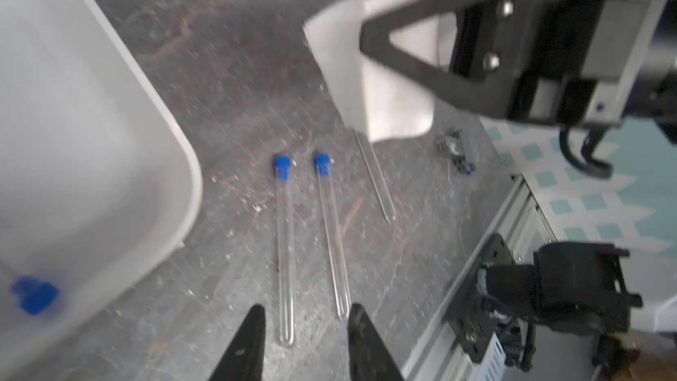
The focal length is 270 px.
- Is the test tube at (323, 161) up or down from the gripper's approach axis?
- In the end effector's frame, pointing straight at the test tube at (323, 161) requires the gripper to move down.
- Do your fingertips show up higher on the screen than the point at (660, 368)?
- Yes.
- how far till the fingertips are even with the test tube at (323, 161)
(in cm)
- Around 20.7 cm to go.
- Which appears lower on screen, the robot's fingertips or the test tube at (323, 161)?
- The robot's fingertips are lower in the frame.
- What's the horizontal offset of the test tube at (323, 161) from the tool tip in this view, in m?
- Roughly 0.022 m to the right for the test tube at (323, 161).
